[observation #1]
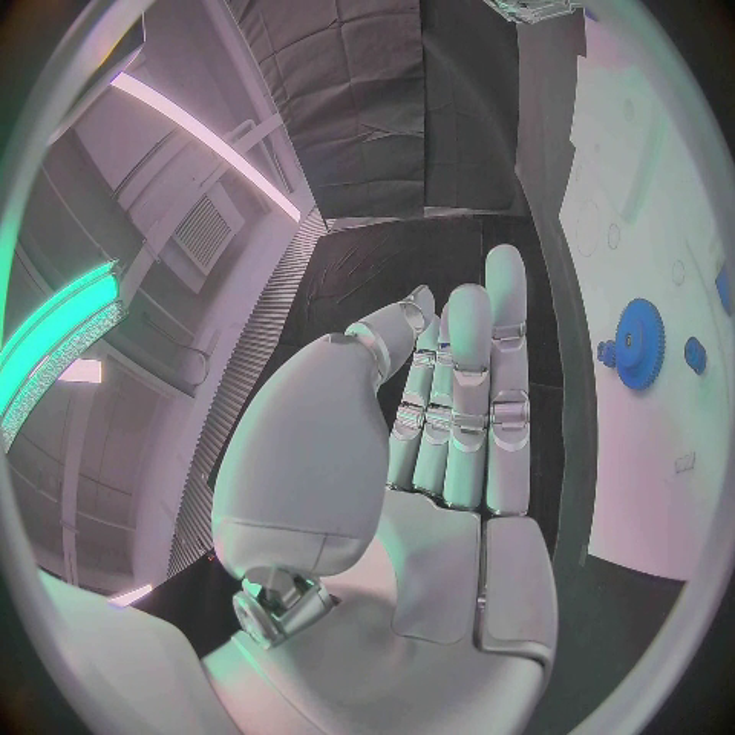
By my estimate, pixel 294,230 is 174.8 centimetres from the camera.
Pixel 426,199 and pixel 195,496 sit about 198.4 centimetres from each other.
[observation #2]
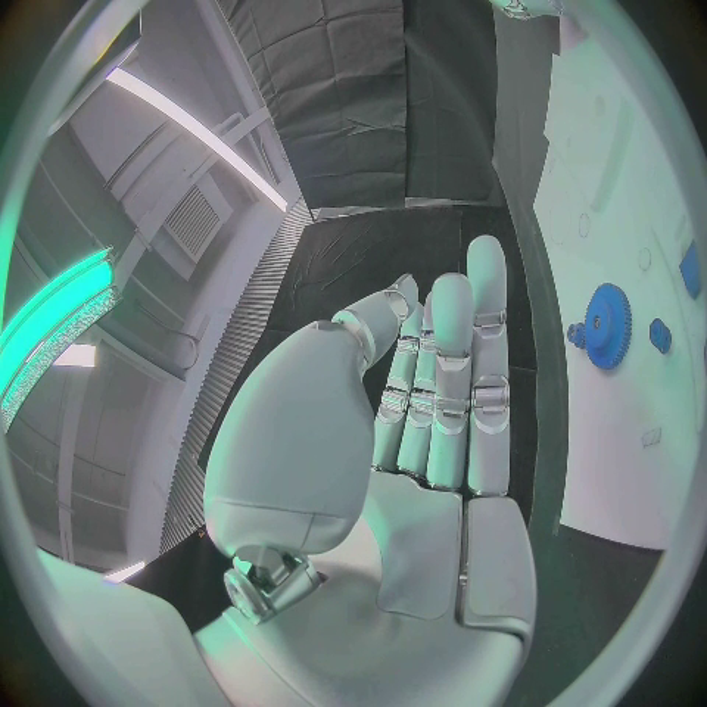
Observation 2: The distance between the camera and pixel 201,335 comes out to 125.9 centimetres.
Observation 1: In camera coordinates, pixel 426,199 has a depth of 109.0 centimetres.
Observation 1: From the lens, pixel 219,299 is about 147.0 centimetres away.
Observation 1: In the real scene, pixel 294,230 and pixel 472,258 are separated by 162.4 centimetres, point to point.
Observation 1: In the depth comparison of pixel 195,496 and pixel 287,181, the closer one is pixel 195,496.
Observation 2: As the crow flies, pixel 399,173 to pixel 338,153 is 38.4 centimetres.
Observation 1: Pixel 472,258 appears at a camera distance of 88.7 centimetres.
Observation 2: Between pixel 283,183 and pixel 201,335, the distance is 188.1 centimetres.
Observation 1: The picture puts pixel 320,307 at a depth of 109.4 centimetres.
